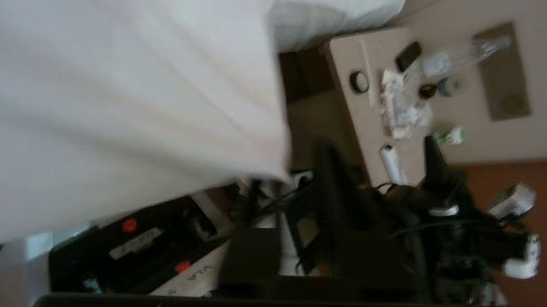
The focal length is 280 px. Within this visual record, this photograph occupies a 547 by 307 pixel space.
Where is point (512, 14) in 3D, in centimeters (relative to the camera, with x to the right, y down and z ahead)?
(68.8, -41.1, 79.8)

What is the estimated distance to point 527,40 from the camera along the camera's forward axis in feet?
2.609

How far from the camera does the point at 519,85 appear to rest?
2.756 ft

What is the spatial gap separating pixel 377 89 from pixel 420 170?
1.165 feet

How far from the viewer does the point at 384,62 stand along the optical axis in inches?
32.87

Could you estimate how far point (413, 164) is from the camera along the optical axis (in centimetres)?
91.7

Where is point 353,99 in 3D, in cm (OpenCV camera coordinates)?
(20.1, -14.3, 70.6)

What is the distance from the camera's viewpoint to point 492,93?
89.8cm

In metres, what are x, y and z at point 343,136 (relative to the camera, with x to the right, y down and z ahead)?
(0.185, -0.053, 0.747)

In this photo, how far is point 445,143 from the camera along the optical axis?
1.000m

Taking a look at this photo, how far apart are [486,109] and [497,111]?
29 millimetres

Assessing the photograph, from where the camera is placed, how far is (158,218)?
0.532m

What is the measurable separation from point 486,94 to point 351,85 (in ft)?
1.807

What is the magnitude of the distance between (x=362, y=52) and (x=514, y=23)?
0.479 m

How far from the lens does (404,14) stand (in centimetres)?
99.6

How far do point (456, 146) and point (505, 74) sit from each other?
0.281m

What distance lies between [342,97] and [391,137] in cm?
24.1

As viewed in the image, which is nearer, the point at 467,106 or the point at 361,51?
the point at 361,51

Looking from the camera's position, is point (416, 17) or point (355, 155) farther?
point (416, 17)

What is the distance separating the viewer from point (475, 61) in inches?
34.73

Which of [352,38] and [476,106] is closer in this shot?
[352,38]
